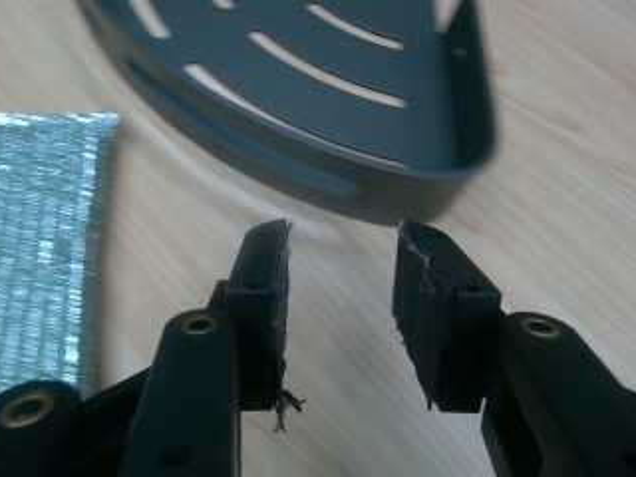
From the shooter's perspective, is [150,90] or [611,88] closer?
[150,90]

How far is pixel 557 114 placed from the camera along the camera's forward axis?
0.776 feet

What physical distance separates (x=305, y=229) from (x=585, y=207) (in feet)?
0.453

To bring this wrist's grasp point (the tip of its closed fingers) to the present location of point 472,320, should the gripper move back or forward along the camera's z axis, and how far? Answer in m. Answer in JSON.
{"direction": "back", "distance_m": 0.038}

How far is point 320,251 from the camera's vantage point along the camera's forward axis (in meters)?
0.181

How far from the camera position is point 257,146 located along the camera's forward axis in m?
0.181

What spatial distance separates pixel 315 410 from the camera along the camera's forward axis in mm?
156

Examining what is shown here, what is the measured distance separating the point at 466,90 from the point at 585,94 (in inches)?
3.61

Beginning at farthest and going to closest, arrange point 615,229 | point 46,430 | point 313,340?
point 615,229 > point 313,340 > point 46,430

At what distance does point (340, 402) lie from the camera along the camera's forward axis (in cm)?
15.8

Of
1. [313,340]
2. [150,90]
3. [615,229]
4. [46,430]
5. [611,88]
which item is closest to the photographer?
[46,430]

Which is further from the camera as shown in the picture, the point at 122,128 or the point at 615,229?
the point at 615,229

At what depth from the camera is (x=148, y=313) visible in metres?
0.160

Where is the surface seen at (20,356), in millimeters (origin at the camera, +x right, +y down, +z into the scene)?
(-105, 42, 147)

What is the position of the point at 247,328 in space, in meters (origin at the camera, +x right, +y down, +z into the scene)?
(-0.012, 0.016, 0.075)

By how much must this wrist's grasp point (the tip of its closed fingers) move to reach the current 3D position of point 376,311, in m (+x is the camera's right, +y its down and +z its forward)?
(0.020, 0.021, 0.062)

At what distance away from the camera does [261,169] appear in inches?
7.28

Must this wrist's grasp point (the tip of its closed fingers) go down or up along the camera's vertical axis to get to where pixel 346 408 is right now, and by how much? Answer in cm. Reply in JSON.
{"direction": "down", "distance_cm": 5.4}

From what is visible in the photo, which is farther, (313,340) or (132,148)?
(132,148)

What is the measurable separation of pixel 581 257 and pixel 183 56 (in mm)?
211

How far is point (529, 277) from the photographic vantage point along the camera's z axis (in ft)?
0.632

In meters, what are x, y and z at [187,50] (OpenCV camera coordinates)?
(-0.065, -0.094, 0.213)

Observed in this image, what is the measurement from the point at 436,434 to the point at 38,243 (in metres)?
0.168

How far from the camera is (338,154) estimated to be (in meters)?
0.155

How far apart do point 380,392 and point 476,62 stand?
0.483 ft

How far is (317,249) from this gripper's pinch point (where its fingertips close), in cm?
6.9

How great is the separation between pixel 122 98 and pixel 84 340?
0.112 m
